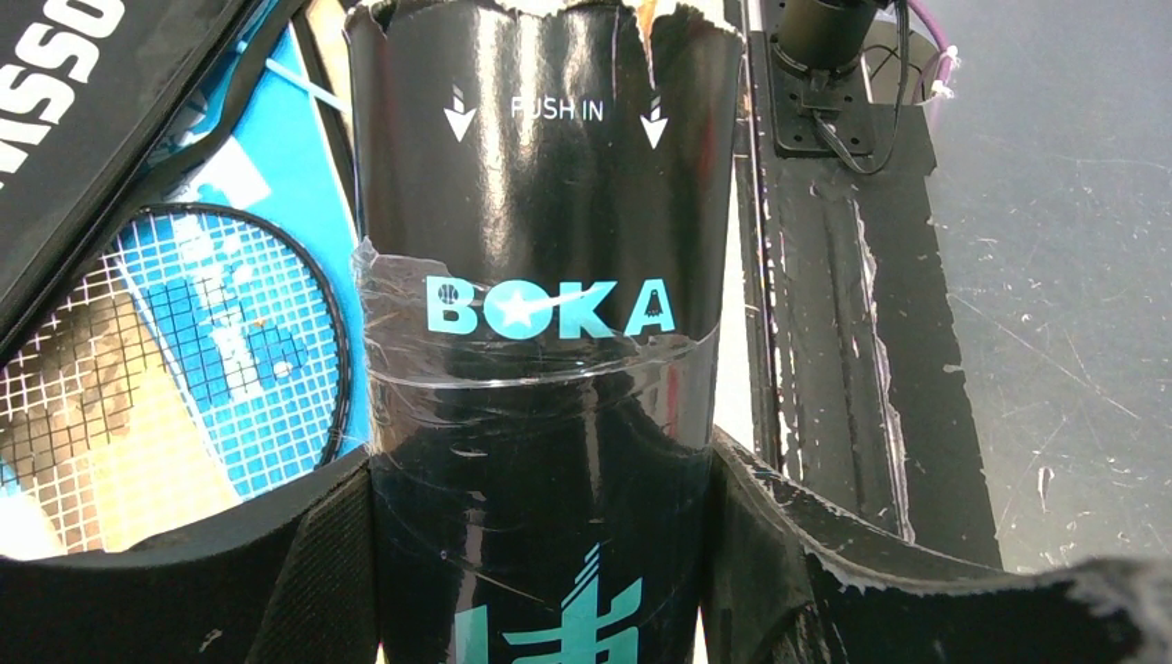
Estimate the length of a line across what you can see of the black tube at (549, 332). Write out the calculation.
True size ≈ 5.4 cm
Endpoints: (366, 332), (719, 332)
Size in the image = 719 - 366 = 353 px
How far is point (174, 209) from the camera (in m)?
0.37
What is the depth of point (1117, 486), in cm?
32.3
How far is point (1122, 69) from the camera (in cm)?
45.3
